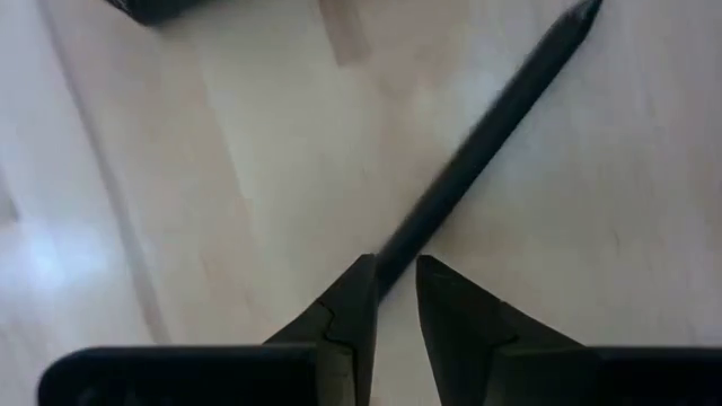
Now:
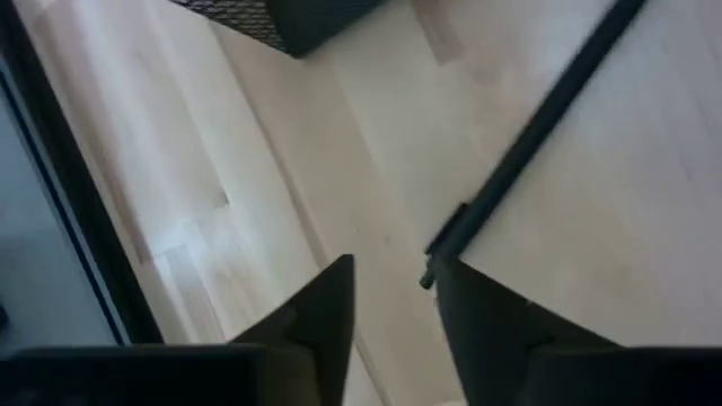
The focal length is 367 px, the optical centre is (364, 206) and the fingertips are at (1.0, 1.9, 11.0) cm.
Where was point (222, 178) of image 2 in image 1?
[13, 184]
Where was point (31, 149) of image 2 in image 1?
out of view
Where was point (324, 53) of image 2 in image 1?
[182, 24]
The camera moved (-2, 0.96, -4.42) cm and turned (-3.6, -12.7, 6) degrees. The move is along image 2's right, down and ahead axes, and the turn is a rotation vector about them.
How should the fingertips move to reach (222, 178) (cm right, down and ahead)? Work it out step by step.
In image 1: (13, 184)
Lens distortion: small
Without the rotation = (13, 184) rotated by (3.6, 12.7, -6) degrees = (141, 193)
Shift in x = 141 - 222 = -81 px
Pixels from centre = 141 - 364 = -223 px
Depth = (focal length · move right - pixels from centre · move ahead) / shift = (367 · (-2) - (-223) · (-4.42)) / (-81) = (-734 - 985.66) / (-81) = -1719.66 / (-81) = 21.2 cm
Right of the camera = (x - centre x) · depth / focal length = (222 - 364) · 21.2 / 367 = -8.2 cm
Down from the camera = (y - centre y) · depth / focal length = (178 - 206) · 21.2 / 367 = -1.6 cm
From the fingertips = (right, down, depth) - fingertips = (-8.2, -1.6, 21.2) - (1.0, 1.9, 11.0) = (-9.2, -3.5, 10.2) cm
Between the fingers? no
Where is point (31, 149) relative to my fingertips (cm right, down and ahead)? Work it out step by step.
In image 1: out of view, so can't triangulate
Estimated depth ≈ 23.3 cm
Right of the camera ≈ -21.5 cm
Down from the camera ≈ -3.7 cm
From the fingertips = (right, down, depth) - fingertips = (-21.5, -3.7, 23.3) - (1.0, 1.9, 11.0) = (-22.5, -5.6, 12.3) cm
Between the fingers? no
